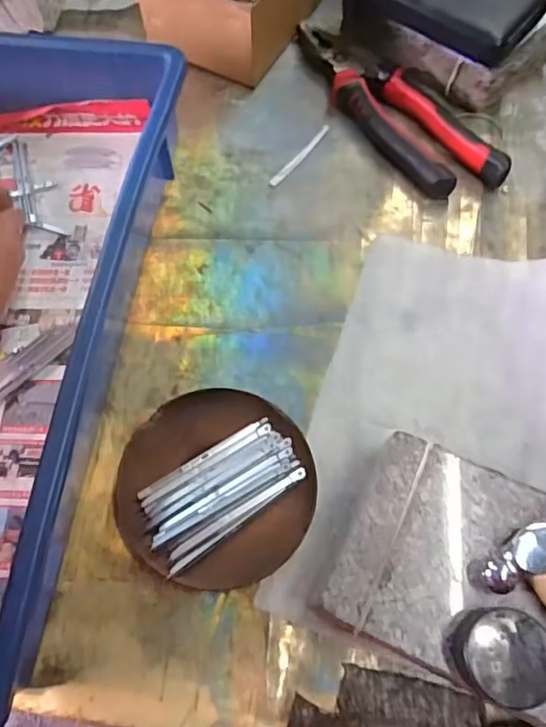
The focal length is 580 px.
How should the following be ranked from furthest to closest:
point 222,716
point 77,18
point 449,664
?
point 77,18 > point 222,716 > point 449,664

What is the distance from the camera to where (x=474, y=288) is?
40.1 cm

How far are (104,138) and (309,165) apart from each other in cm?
16.8

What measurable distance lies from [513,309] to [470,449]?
0.099m

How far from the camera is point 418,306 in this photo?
399 mm

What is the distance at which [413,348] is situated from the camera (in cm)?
39.0

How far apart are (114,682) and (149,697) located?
0.021 meters

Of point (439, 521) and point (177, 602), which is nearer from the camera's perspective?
point (439, 521)

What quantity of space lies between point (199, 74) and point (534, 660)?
0.471m

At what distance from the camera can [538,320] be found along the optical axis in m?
0.382

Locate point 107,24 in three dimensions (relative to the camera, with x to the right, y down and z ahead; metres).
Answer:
(-0.150, -0.309, 0.514)

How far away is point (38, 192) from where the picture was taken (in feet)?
1.434

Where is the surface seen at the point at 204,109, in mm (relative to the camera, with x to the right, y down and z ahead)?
(-58, -212, 477)

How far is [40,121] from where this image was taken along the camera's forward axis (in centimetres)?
46.7

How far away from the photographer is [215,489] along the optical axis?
345mm

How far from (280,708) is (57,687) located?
122mm

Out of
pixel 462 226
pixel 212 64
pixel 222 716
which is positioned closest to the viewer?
pixel 222 716

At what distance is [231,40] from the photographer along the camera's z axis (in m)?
0.444

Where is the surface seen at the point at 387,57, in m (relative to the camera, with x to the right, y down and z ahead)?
(0.096, -0.258, 0.486)

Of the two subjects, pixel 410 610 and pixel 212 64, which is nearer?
pixel 410 610

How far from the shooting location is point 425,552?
0.288 m

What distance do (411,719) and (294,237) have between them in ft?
1.016

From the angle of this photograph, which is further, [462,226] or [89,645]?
[462,226]
